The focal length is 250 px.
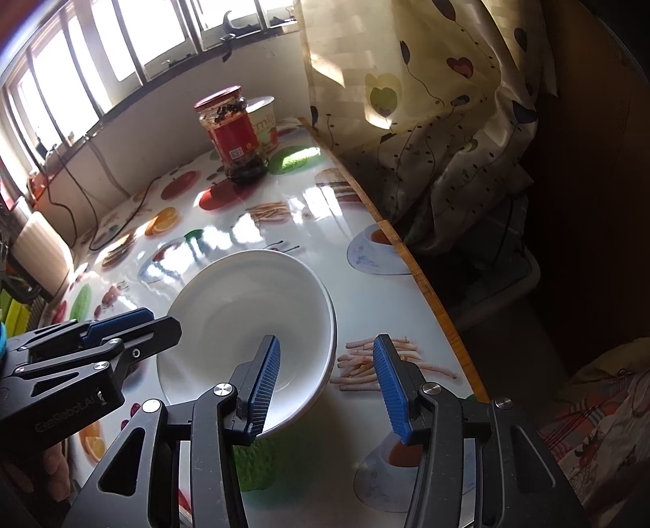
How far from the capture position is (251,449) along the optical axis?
0.135 metres

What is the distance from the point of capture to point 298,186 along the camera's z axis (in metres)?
0.287

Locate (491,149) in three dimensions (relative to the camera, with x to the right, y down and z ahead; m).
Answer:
(0.252, -0.190, 0.279)

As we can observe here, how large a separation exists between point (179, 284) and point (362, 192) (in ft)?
0.731

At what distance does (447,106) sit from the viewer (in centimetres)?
29.9

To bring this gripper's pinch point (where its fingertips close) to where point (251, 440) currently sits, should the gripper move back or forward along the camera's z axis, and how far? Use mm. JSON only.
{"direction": "back", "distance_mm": 66}

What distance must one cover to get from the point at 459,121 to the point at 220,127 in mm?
366

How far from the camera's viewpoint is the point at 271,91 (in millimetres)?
417

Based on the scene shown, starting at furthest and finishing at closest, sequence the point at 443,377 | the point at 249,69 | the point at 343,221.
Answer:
the point at 249,69
the point at 343,221
the point at 443,377

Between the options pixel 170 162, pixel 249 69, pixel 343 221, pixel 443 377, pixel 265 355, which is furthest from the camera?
pixel 170 162

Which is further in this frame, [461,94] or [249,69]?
[249,69]

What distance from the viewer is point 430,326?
161mm

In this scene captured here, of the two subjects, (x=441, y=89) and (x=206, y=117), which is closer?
(x=206, y=117)

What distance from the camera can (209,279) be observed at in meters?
0.151

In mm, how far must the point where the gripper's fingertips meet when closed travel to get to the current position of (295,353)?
39

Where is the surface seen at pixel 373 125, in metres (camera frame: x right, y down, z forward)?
(0.081, -0.249, 0.355)

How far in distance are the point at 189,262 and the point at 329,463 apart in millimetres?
241

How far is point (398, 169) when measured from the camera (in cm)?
37.5

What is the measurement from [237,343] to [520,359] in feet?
2.739

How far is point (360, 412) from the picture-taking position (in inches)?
5.49

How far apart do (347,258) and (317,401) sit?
4.59 inches

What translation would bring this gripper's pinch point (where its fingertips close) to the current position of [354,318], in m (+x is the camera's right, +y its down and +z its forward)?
(0.020, -0.006, 0.048)

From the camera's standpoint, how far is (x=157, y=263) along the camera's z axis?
268mm

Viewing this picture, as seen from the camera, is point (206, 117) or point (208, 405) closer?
point (208, 405)

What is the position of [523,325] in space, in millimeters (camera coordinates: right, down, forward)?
(676, 170, 637)

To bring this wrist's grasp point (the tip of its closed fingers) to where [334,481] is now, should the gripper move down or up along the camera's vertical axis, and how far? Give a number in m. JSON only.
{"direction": "down", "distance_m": 0.091}

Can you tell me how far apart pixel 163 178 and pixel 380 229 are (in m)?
0.503
